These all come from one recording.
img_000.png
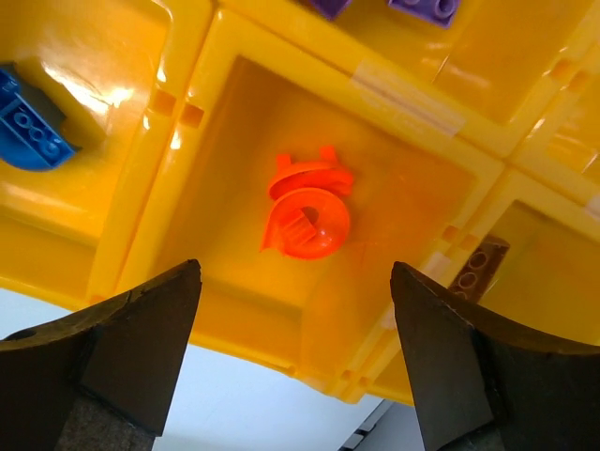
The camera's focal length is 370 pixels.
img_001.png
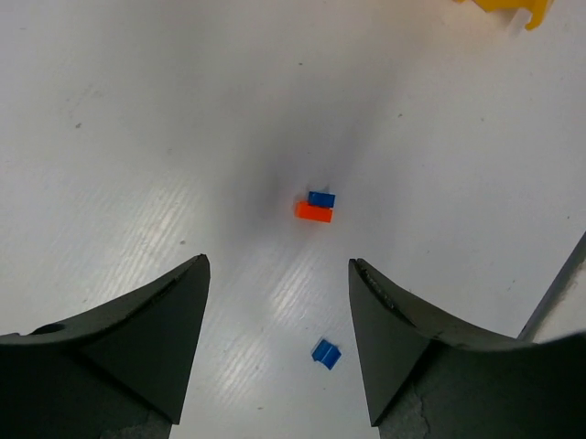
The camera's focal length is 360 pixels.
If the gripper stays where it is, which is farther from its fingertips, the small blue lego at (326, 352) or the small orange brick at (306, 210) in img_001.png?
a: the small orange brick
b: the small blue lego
b

